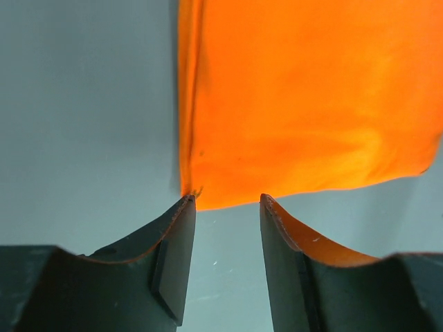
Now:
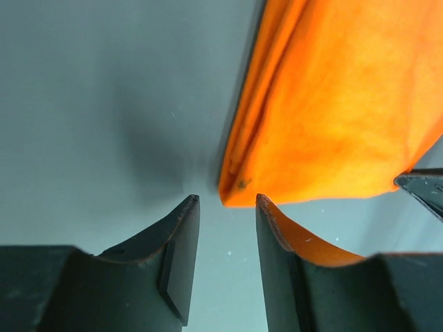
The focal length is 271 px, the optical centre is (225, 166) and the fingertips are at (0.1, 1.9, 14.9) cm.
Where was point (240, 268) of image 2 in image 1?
[228, 277]
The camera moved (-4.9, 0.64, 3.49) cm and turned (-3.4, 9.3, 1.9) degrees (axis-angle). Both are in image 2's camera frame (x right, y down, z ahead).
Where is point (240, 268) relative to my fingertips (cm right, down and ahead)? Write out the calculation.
In image 1: (228, 277)
Lens distortion: small
Without the rotation = (228, 277) rotated by (3.4, -9.3, -1.9) degrees = (188, 260)
Parallax in x = 188 - 240 = -52 px
Pixels from centre = 188 - 225 = -37 px
Depth = (focal length * move right - pixels from centre * move ahead) / parallax = (271 * (-4.9) - (-37) * 3.49) / (-52) = (-1327.9 - (-129.13)) / (-52) = -1198.77 / (-52) = 23.1 cm
Right of the camera = (x - centre x) * depth / focal length = (240 - 225) * 23.1 / 271 = 1.3 cm
Down from the camera = (y - centre y) * depth / focal length = (268 - 166) * 23.1 / 271 = 8.7 cm
Offset = (right, down, depth) - fingertips = (1.3, 8.7, 23.1) - (0.1, 1.9, 14.9) = (1.2, 6.8, 8.2) cm
Between the fingers? no
